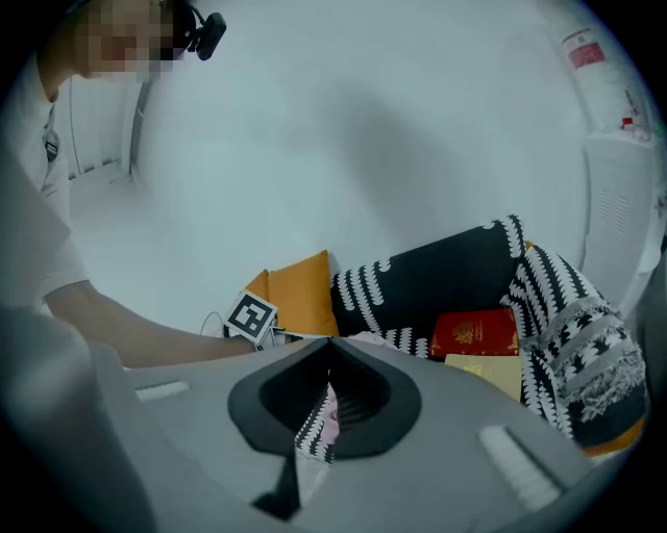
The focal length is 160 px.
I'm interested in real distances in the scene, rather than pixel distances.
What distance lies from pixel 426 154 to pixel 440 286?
527mm

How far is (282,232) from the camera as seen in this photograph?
0.838 metres

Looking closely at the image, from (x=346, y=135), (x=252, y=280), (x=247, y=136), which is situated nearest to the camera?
(x=346, y=135)

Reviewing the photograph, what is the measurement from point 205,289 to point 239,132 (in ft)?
5.572

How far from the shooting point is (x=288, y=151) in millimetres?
606

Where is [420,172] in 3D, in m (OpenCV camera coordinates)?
(0.332, -0.349, 0.498)

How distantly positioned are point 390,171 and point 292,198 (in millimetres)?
459

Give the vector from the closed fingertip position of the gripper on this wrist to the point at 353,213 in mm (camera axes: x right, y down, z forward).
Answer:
(101, -276, 562)

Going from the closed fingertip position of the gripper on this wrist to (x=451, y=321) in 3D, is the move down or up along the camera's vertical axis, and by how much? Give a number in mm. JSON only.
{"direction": "down", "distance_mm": 181}

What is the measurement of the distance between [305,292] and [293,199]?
464 mm

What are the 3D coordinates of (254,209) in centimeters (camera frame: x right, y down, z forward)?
(-44.2, -31.3, 81.6)

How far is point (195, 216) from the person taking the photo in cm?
101.0

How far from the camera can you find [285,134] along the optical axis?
1.867 ft

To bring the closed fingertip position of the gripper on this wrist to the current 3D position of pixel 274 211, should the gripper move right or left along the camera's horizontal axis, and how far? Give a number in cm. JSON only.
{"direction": "left", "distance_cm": 30.1}

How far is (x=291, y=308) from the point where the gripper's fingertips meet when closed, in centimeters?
74.9

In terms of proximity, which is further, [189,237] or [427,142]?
[189,237]

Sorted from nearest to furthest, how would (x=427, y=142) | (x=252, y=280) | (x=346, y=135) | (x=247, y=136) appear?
(x=427, y=142), (x=346, y=135), (x=247, y=136), (x=252, y=280)

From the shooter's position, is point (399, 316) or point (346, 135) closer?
point (346, 135)

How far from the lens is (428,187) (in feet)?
1.684

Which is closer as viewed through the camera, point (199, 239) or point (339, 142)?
point (339, 142)

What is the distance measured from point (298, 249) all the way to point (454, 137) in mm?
870

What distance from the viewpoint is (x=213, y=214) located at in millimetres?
943

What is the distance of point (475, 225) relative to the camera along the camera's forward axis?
0.499 metres

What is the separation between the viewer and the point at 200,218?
3.284ft

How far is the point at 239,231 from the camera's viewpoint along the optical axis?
938 mm

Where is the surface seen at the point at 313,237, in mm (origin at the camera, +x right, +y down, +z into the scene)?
(-99, -138, 795)

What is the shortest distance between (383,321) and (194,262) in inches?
73.47
